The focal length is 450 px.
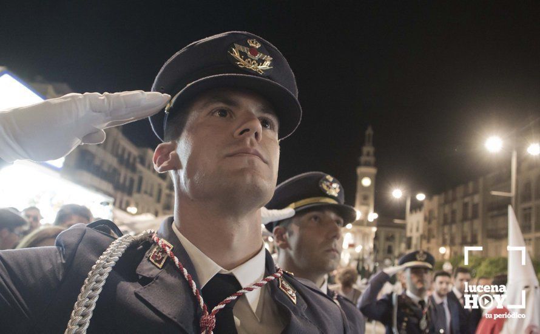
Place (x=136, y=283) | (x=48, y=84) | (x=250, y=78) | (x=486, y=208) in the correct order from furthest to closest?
(x=486, y=208) > (x=48, y=84) > (x=250, y=78) > (x=136, y=283)

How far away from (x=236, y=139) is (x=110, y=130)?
1561 inches

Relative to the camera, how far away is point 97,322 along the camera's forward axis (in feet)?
4.82

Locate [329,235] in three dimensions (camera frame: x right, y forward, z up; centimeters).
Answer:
(56, 428, -65)

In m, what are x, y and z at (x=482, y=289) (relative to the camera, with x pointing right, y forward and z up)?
(3.92, 8.31, -2.26)

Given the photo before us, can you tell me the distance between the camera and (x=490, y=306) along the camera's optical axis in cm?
688

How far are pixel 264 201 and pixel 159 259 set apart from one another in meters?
0.46

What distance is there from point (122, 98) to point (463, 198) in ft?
224

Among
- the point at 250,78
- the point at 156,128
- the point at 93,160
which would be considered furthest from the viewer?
the point at 93,160

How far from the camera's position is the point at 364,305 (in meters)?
6.25

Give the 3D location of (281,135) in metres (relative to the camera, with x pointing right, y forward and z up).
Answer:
(0.06, 2.33, 0.16)

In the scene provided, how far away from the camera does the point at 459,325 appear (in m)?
7.44

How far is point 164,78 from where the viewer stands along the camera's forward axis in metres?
2.03

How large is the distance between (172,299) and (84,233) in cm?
42

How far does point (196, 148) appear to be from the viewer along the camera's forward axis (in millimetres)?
1812

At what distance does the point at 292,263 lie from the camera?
436cm

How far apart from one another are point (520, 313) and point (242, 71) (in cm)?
617

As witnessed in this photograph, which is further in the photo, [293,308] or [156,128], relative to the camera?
[156,128]

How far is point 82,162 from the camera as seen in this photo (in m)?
34.7

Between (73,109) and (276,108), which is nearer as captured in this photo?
(73,109)

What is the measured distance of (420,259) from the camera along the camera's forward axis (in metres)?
7.54

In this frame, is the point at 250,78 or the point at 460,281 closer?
the point at 250,78

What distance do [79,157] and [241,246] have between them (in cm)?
3542
